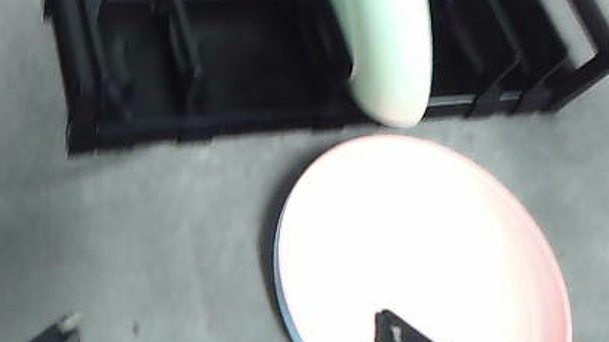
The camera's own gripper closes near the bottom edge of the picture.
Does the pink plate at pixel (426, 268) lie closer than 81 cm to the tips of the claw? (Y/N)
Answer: Y
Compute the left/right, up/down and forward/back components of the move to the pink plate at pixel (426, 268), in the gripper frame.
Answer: right: 13.1 cm, down: 14.8 cm and forward: 29.7 cm
